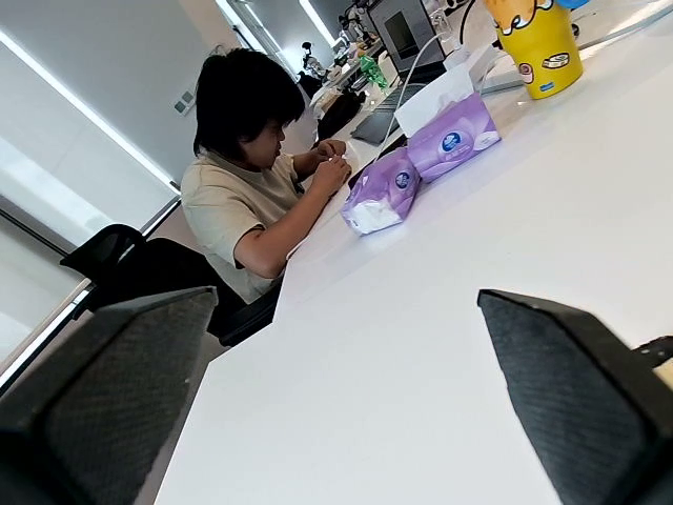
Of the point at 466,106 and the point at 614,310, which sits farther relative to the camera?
the point at 466,106

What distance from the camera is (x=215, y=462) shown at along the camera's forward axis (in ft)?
1.262

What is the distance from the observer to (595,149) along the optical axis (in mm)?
320

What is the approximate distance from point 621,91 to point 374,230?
1.101ft

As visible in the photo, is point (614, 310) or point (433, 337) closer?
point (614, 310)

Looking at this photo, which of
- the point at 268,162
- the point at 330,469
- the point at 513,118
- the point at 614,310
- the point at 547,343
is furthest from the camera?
the point at 268,162

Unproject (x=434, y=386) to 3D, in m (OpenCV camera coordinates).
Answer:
(0.075, 0.091, 0.260)

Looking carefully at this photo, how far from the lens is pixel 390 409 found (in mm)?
273

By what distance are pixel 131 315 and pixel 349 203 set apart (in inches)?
18.23

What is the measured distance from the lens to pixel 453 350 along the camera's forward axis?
0.272 metres

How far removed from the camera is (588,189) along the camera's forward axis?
0.293 metres

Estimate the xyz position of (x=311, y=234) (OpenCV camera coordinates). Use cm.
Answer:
(-7.1, -9.4, 71.6)

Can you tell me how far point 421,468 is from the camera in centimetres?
22.5

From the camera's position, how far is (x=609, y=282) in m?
0.226

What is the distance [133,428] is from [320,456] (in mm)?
266

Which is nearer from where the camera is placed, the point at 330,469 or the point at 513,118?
the point at 330,469

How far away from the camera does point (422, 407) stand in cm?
25.6

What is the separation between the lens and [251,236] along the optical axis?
70.7 centimetres

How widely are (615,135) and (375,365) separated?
0.332m

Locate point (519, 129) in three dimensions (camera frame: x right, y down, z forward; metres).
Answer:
(0.242, -0.200, 0.437)

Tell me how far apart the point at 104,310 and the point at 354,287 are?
1.265 ft

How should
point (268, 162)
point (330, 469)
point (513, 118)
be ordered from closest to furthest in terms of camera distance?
point (330, 469) < point (513, 118) < point (268, 162)

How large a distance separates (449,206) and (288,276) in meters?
0.344
